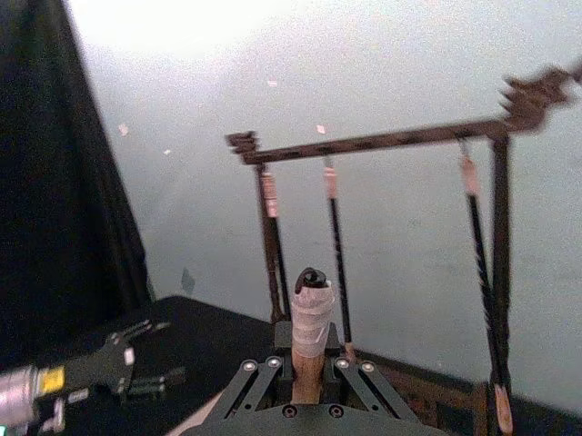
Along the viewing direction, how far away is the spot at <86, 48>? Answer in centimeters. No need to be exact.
Approx. 94 centimeters
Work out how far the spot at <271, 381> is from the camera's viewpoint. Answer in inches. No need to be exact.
Approx. 5 inches
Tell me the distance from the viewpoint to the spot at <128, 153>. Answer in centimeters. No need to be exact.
Approx. 94 centimeters
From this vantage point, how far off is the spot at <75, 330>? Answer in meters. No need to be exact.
Approx. 0.95 meters
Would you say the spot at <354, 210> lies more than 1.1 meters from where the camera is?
No
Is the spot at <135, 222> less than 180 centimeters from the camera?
Yes
